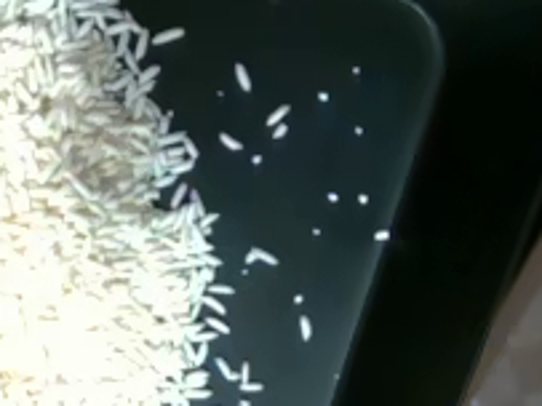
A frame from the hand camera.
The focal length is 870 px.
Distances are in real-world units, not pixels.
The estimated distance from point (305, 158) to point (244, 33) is 3.2 cm.
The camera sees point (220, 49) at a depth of 20.0 cm.
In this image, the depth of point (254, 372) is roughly 21.2 cm.
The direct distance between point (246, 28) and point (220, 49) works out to 0.7 cm.
